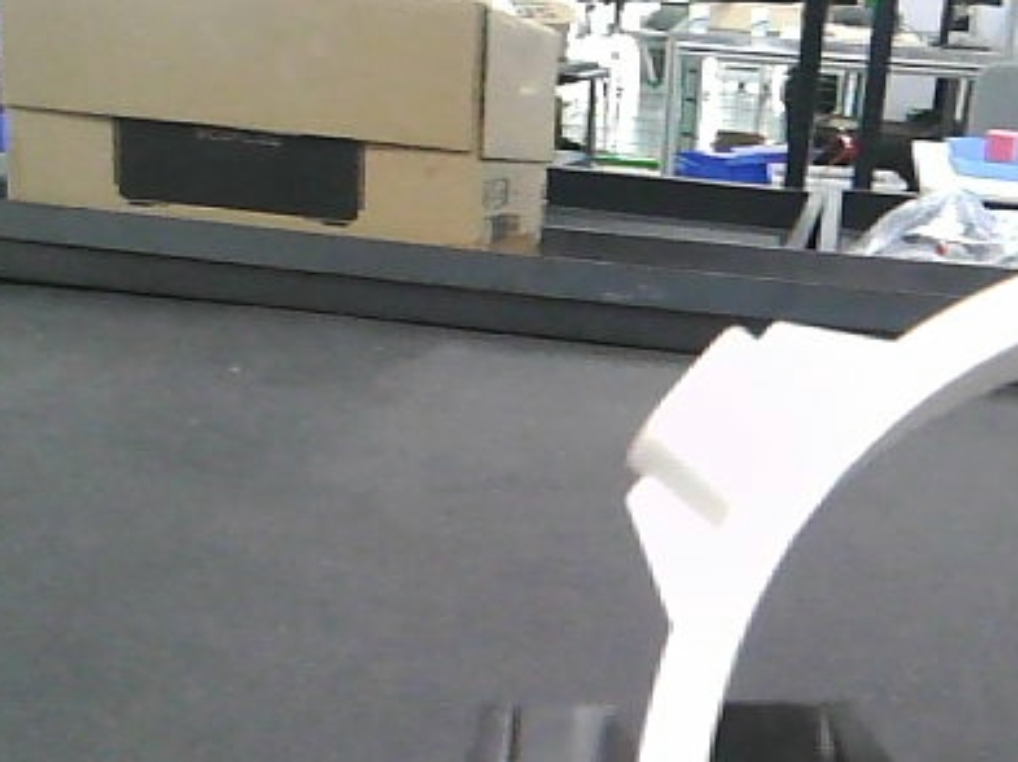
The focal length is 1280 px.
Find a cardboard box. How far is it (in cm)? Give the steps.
Location: (371, 115)
Opposite edges: (2, 83), (552, 129)
Size in pixels = √((552 - 2)² + (129 - 83)²) = 552 px
Actual size ≈ 50.2 cm
Distance = focal length · actual size / size in pixels = 1280 · 50.2 / 552 = 116.4 cm
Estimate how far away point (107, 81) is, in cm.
118.7
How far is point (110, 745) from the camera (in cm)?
59.9
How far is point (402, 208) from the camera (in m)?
1.18
